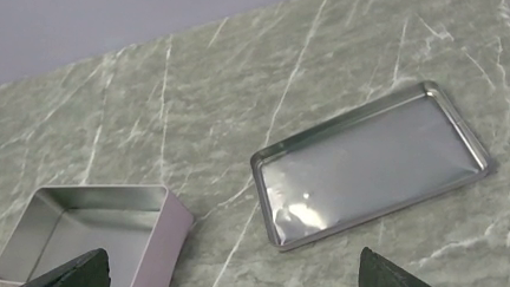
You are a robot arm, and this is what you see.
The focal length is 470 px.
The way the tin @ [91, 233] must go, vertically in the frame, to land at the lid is up.
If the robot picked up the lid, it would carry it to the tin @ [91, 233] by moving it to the left in the frame.
